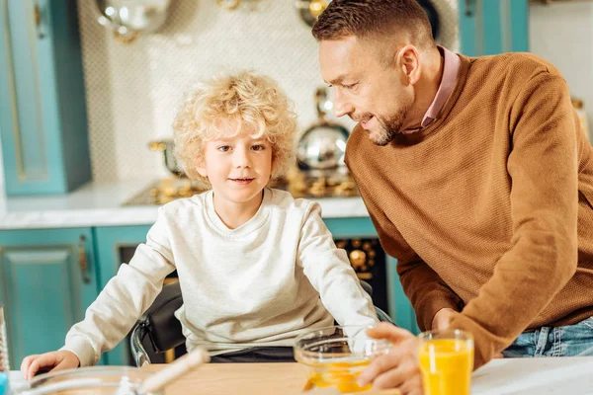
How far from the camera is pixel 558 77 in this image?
5.18 ft

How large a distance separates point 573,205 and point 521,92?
292mm

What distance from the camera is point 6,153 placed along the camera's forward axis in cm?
293

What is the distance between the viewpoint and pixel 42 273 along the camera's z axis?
2756 mm

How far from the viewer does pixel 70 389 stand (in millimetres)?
1164

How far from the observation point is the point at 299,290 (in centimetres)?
179

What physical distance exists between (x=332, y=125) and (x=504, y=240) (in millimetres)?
1360

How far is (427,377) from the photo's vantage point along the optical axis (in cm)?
102

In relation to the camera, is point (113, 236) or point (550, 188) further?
point (113, 236)

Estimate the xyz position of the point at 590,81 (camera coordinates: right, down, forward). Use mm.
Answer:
(1129, -446, 2984)

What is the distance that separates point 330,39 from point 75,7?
1.85 m

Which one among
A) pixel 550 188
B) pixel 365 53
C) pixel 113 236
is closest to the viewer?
pixel 550 188

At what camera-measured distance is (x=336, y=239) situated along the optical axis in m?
2.65

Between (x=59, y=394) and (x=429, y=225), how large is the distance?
895 mm

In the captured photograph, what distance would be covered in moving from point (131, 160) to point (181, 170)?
587 mm

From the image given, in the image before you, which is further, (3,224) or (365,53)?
(3,224)

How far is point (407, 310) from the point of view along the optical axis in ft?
8.80

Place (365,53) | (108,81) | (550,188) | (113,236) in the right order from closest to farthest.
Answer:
(550,188), (365,53), (113,236), (108,81)

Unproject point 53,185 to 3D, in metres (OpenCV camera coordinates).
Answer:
(-0.93, -0.05, 2.97)

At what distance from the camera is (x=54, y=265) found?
8.98 ft

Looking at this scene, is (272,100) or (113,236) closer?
(272,100)

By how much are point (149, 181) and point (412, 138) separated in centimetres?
172

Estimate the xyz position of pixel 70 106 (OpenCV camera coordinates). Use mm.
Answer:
(-884, -358, 3043)
